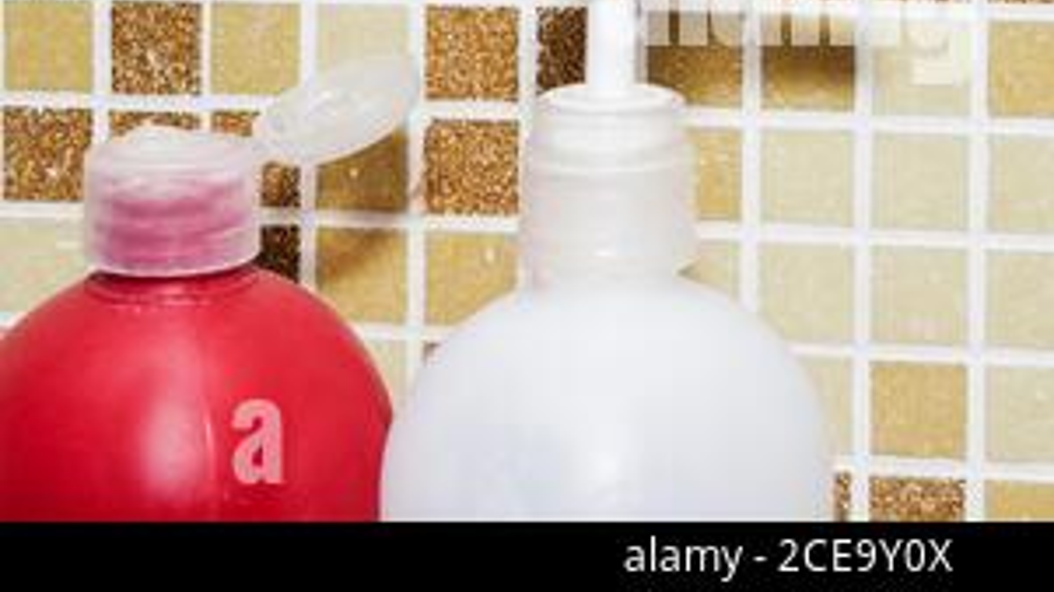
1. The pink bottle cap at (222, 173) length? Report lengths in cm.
roughly 6.7 cm
